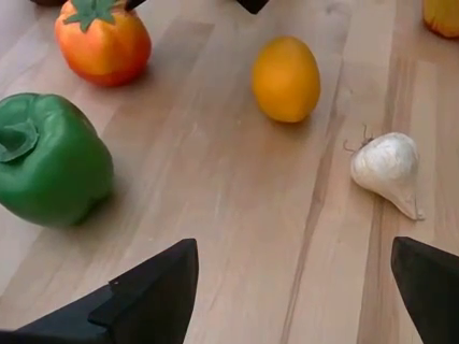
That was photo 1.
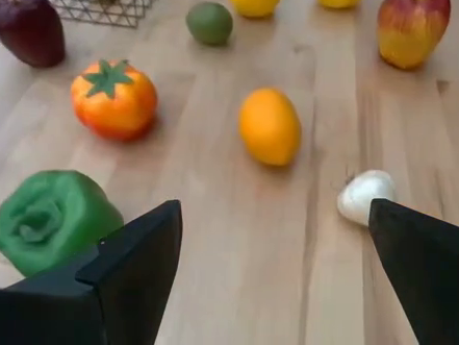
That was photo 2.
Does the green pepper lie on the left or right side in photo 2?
Left
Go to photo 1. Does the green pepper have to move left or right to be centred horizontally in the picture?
Right
